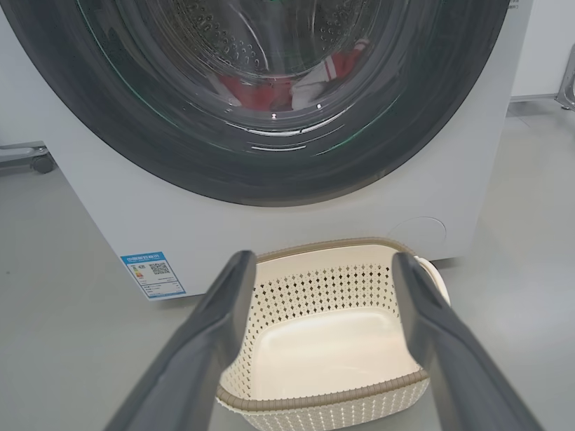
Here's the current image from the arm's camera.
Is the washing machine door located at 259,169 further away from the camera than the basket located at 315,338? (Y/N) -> N
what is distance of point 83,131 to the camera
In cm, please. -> 43.1 centimetres
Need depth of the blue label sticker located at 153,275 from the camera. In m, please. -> 0.583 metres
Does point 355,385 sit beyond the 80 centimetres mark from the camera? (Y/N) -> N
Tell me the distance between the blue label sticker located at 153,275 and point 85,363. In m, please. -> 0.176 metres
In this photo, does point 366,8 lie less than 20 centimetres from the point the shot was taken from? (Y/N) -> N
